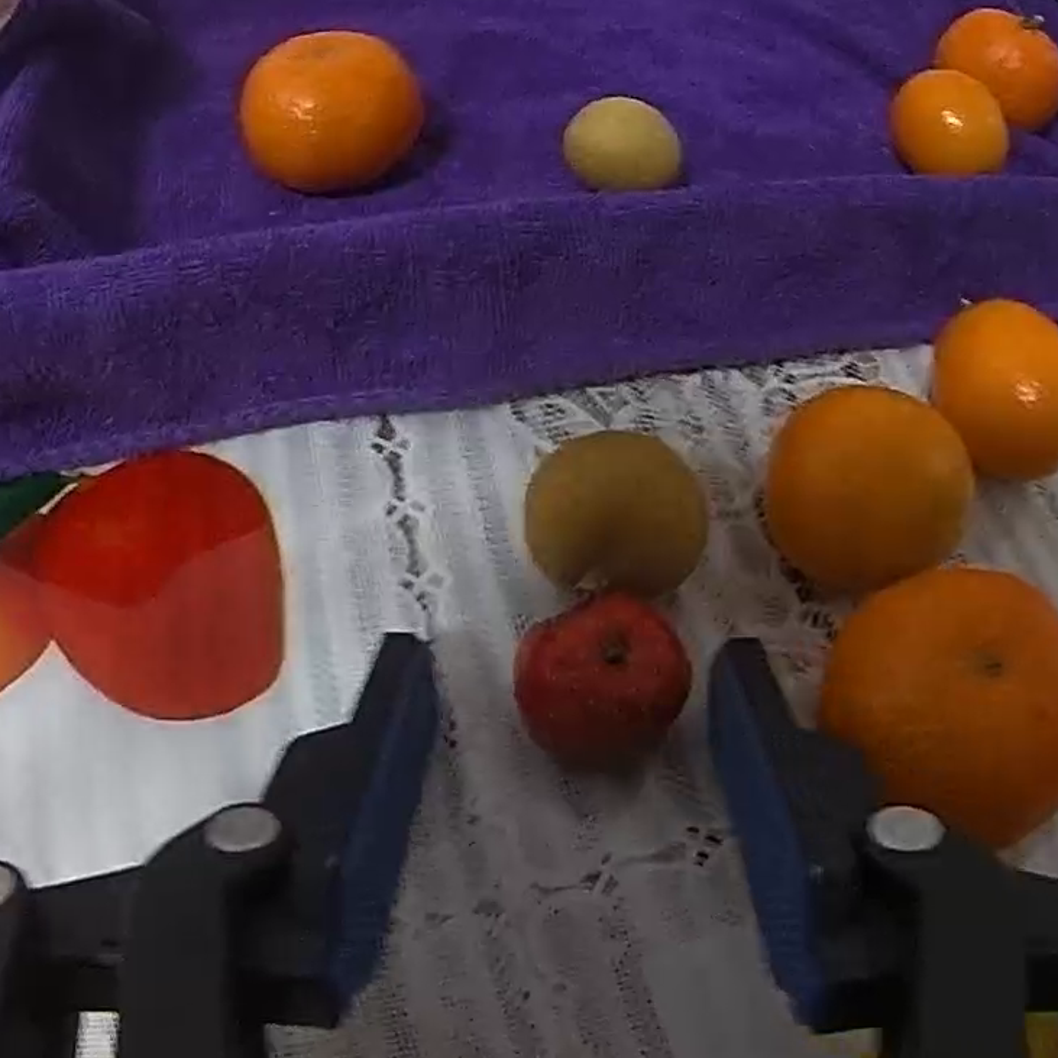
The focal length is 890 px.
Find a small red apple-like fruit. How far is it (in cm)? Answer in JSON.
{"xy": [604, 678], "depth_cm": 11.1}
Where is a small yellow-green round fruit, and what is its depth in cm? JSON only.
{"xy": [623, 142], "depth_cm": 18.5}
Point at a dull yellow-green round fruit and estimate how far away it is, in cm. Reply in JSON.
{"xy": [615, 511], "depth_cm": 12.6}
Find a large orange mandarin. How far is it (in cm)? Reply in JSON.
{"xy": [329, 109], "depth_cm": 17.4}
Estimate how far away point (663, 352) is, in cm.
16.1
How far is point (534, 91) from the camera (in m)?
0.227
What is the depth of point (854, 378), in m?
0.176
